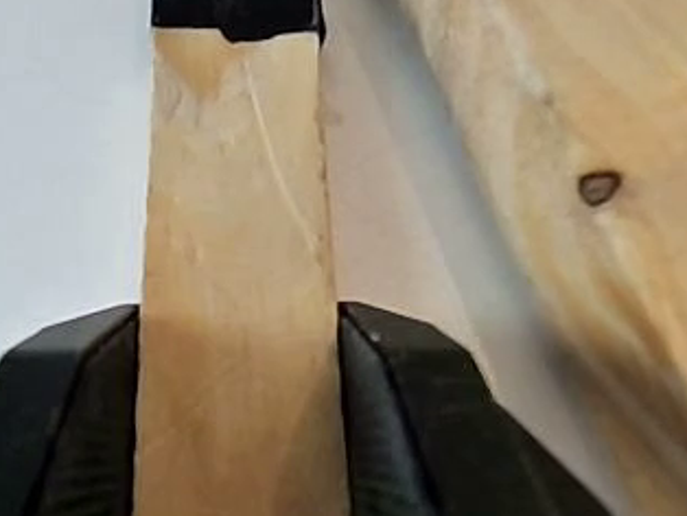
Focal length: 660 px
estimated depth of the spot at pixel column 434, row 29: 11.1 cm
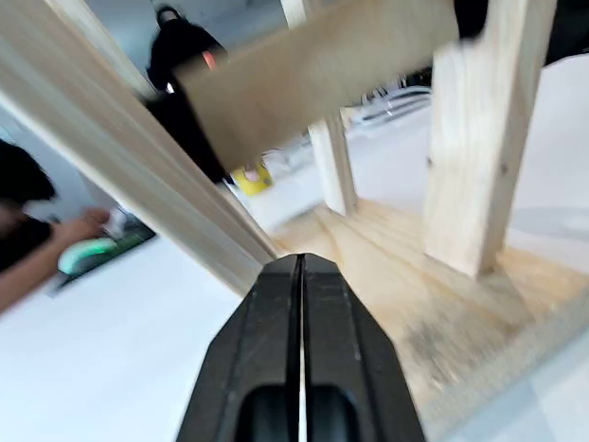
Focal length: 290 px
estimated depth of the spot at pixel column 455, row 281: 14.6 cm
